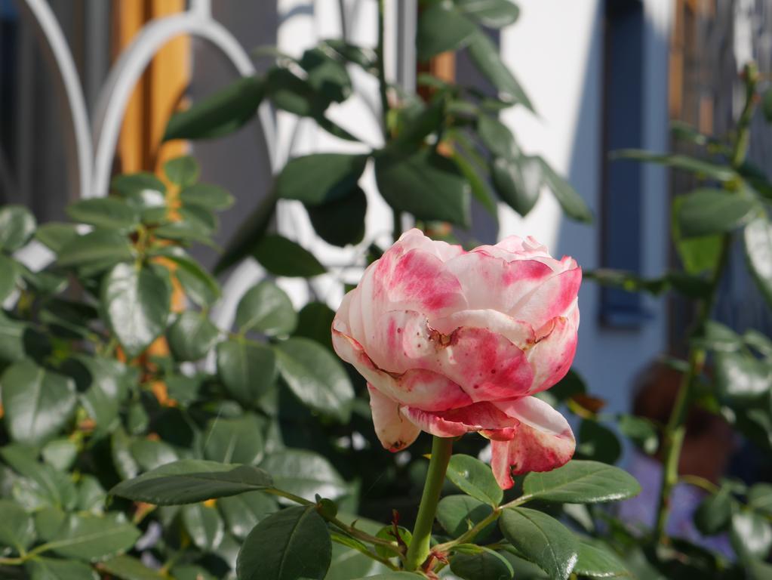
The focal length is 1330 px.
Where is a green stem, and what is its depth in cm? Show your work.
Pixel: (704, 314)
Opposite edges: (658, 538), (754, 67)
Size in the image = √((754 - 658)² + (538 - 67)²) = 481 px
Real size ≈ 29.7 cm
Depth = focal length × real size / size in the image = 1330 × 29.7 / 481 = 82.1 cm
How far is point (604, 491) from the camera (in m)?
0.41
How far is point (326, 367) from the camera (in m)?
0.62
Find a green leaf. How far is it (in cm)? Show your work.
Pixel: (193, 482)
Opposite edges: (109, 492), (270, 476)
Size in the image = √((270 - 109)² + (492 - 476)²) = 162 px
Real size ≈ 4.8 cm
Depth = focal length × real size / size in the image = 1330 × 4.8 / 162 = 39.4 cm
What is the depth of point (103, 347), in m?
0.67
